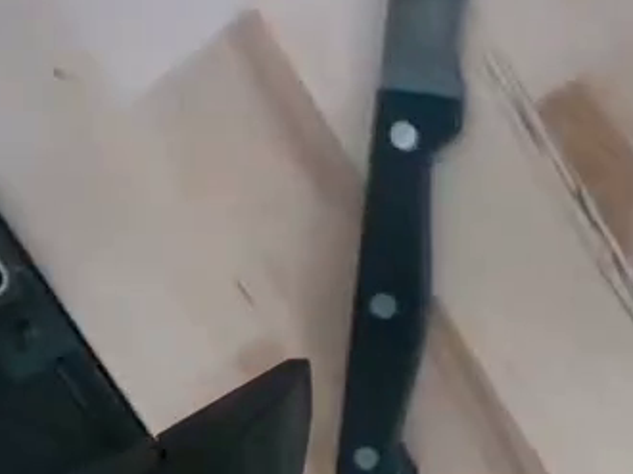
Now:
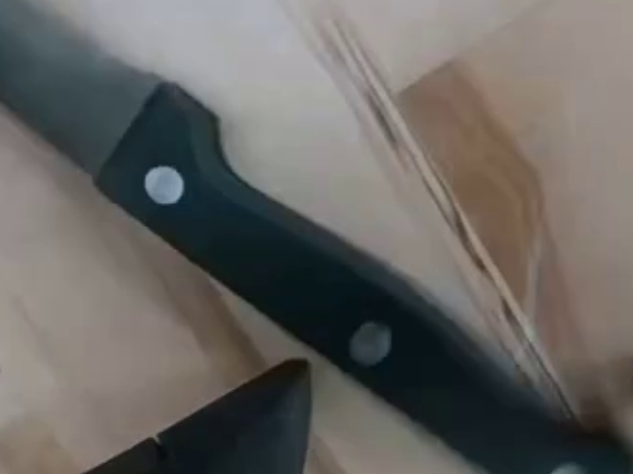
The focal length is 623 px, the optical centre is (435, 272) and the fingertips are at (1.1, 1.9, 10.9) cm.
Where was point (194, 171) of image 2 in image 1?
[429, 140]
